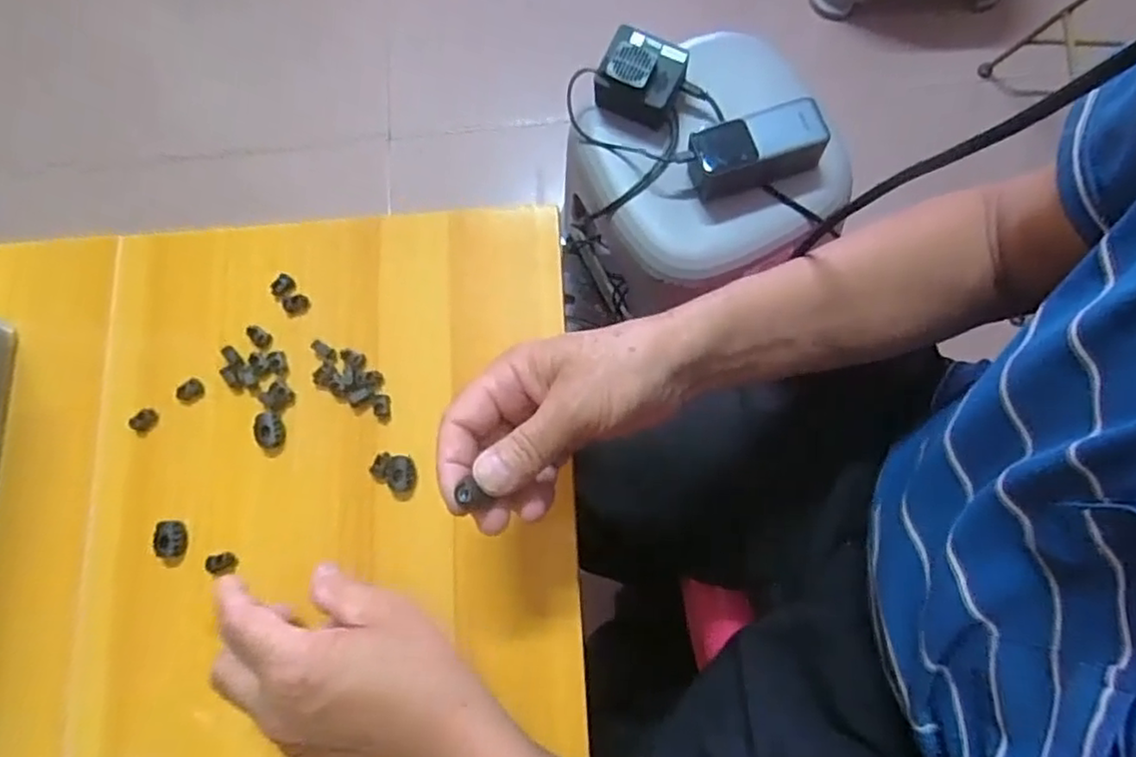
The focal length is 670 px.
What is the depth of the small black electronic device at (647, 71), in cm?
69.0
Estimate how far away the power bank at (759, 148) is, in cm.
67.7
